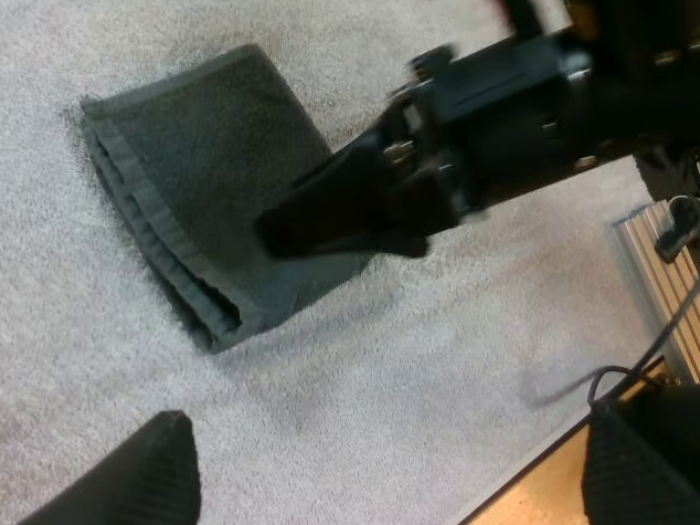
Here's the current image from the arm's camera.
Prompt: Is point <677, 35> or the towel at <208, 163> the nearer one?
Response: point <677, 35>

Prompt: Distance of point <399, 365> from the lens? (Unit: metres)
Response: 0.44 m

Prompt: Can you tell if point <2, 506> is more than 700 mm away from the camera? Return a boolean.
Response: false

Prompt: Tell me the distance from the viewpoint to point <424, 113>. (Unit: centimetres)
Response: 24 cm

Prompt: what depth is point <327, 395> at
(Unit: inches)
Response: 16 in

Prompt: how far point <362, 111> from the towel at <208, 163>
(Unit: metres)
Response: 0.14 m

